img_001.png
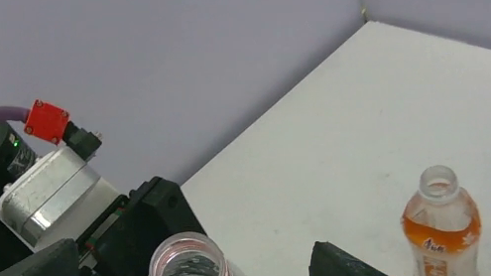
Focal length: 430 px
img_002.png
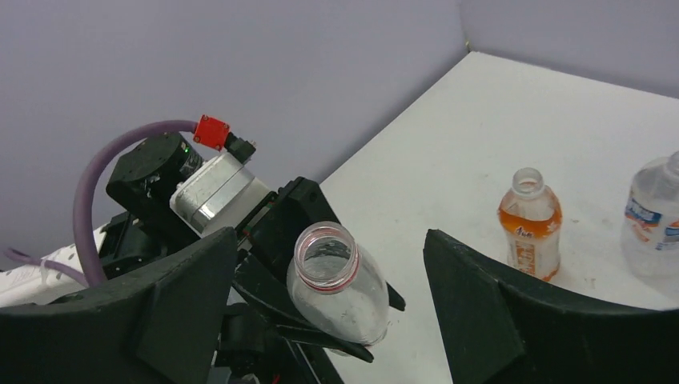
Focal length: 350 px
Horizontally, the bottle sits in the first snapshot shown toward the right.
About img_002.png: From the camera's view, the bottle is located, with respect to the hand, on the right.
